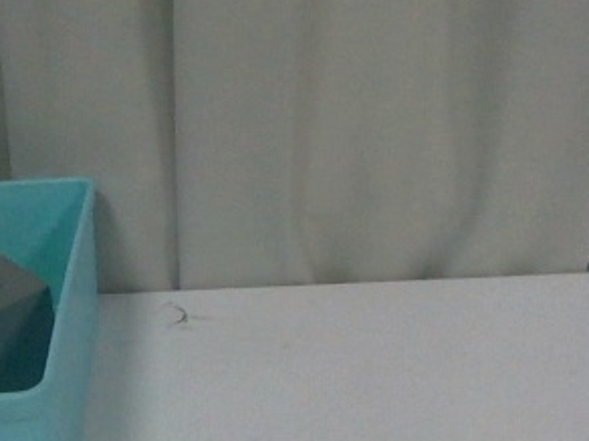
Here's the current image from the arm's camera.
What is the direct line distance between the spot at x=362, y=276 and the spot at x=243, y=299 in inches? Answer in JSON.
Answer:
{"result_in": 3.8}
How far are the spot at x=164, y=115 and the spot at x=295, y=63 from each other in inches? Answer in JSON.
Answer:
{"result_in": 3.8}
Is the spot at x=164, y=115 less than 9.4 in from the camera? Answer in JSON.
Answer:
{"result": false}
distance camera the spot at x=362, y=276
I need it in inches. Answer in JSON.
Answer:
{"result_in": 25.0}
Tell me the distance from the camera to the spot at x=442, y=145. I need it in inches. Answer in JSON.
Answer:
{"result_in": 22.8}
